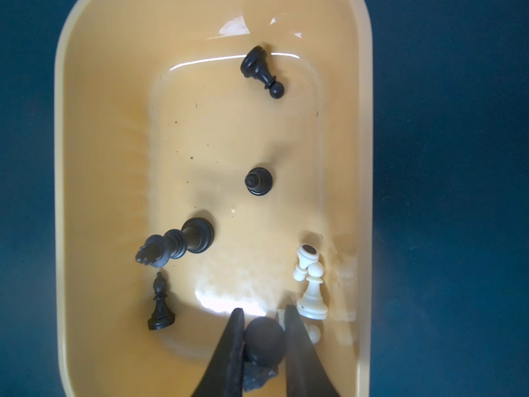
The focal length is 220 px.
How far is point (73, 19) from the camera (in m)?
0.12
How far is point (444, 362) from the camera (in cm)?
15.5
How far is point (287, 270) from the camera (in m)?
0.17
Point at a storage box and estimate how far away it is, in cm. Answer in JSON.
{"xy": [101, 172], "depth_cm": 14.3}
